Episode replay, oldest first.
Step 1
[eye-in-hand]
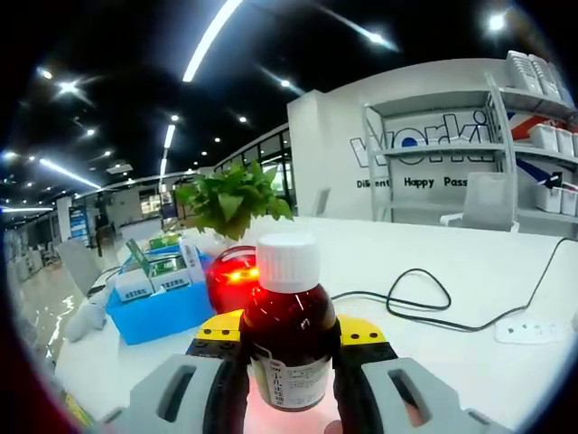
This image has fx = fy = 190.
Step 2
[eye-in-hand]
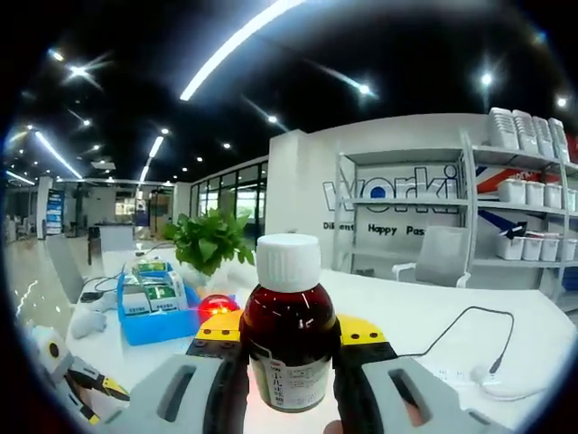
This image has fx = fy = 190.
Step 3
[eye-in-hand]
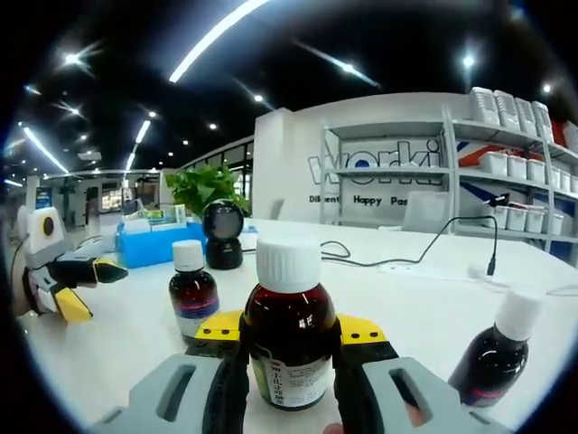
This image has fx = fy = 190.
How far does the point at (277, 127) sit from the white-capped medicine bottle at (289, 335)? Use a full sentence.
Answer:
The direct distance between the white-capped medicine bottle at (289, 335) and the point at (277, 127) works out to 11.3 ft.
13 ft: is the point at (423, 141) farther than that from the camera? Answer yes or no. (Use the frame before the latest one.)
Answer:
No.
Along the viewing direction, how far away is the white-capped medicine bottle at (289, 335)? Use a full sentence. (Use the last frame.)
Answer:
The white-capped medicine bottle at (289, 335) is at a depth of 0.2 ft.
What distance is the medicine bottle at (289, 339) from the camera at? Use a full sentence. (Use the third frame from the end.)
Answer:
The camera sees the medicine bottle at (289, 339) at a depth of 0.2 ft.
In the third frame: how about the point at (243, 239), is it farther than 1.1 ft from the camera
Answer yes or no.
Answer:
Yes.
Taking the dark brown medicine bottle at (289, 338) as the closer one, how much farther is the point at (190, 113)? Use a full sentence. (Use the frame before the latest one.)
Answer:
The difference in camera distance, the point at (190, 113) minus the dark brown medicine bottle at (289, 338), is 8.4 ft.
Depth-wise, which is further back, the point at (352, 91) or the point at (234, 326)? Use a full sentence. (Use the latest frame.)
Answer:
Of the point at (352, 91) and the point at (234, 326), the camera is farther from the point at (352, 91).
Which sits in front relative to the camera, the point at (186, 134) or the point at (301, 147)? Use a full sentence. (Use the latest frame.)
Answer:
Of the point at (301, 147) and the point at (186, 134), the one nearer the lens is the point at (301, 147).
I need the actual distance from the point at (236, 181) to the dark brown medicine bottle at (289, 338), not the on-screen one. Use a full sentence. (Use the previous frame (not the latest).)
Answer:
The point at (236, 181) and the dark brown medicine bottle at (289, 338) sit about 18.4 ft from each other.
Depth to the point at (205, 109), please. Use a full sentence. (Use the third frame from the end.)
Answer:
Relative to the camera, the point at (205, 109) sits at a depth of 9.7 ft.
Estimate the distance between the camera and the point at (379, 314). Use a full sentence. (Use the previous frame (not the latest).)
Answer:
From the lens, the point at (379, 314) is about 1.6 ft away.
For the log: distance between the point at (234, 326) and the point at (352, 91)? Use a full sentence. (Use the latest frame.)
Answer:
The distance of the point at (234, 326) from the point at (352, 91) is about 10.5 ft.
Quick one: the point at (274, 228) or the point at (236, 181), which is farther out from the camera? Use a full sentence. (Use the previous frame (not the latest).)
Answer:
As for the point at (236, 181) and the point at (274, 228), the farther away is the point at (236, 181).
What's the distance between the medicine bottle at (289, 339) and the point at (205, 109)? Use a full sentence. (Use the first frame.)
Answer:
From the medicine bottle at (289, 339) to the point at (205, 109) it is 13.5 ft.
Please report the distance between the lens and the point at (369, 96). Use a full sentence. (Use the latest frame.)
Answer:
The point at (369, 96) sits 7.4 ft from the camera.
